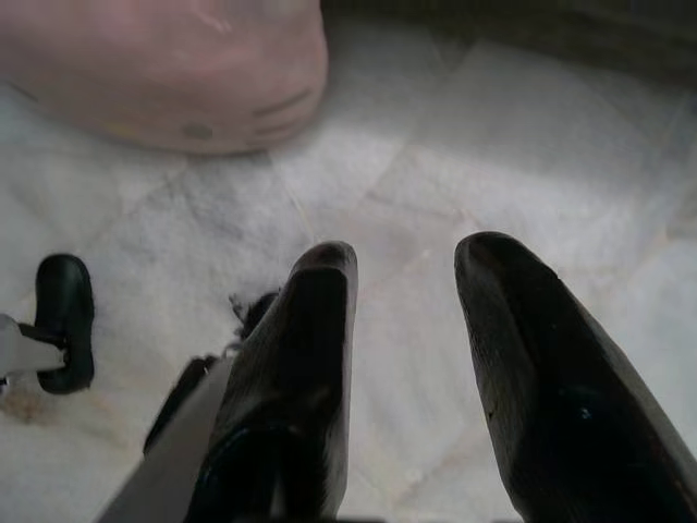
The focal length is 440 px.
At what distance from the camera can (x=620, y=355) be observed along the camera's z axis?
6.4cm

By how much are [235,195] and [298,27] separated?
0.298 m

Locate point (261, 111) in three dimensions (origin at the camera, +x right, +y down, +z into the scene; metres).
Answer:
(-0.091, -0.153, 0.467)

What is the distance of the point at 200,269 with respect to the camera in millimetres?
637

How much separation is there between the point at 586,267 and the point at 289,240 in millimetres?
454

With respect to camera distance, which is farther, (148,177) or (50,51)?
(148,177)

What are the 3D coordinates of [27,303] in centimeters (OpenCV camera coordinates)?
(-45.2, 6.9, 61.9)

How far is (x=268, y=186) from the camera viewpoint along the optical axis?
63.7cm

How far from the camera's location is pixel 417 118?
2.119 ft

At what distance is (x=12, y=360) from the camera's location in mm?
498

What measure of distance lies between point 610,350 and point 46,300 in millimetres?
698

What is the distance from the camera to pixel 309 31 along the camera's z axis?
0.405 m

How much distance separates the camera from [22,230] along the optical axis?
61.2cm

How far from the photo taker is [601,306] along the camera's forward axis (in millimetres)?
668

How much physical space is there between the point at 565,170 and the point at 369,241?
32.9cm

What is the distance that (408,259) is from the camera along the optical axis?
65.0 centimetres

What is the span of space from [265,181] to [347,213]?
0.128 metres

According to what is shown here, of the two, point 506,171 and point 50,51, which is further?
point 506,171

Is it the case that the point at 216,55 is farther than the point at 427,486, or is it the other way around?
the point at 427,486

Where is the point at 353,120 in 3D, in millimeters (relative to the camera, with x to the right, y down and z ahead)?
(10, -195, 637)

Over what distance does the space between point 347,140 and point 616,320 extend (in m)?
0.496
